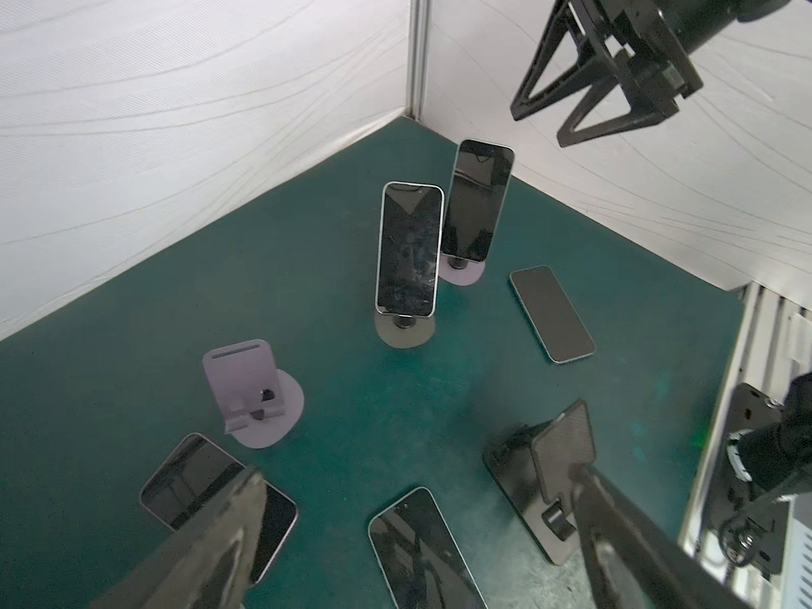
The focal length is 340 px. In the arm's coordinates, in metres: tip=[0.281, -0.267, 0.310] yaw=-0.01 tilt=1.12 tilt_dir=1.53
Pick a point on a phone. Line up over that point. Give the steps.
Phone: pixel (417, 552)
Going straight down, the gripper lands at: (397, 548)
Error right in the picture ≈ 0.019 m
Error up in the picture ≈ -0.003 m
Picture right, in the arm's axes = (cos(yaw), sin(yaw)) = (cos(-0.01), sin(-0.01)) = (1.000, -0.010)
Picture up, in the arm's axes = (-sin(yaw), cos(yaw)) = (0.010, 1.000)
Move = error right * picture right + error up * picture up = 0.019 * (1.000, -0.010) + (-0.003) * (0.010, 1.000) = (0.019, -0.003) m
Goal = tip + move = (0.281, -0.267) + (0.019, -0.003) = (0.300, -0.270) m
Length of the move = sqrt(0.019^2 + (-0.003)^2) = 0.019 m
Already lined up (within 0.02 m)? 0.019 < 0.02, so yes
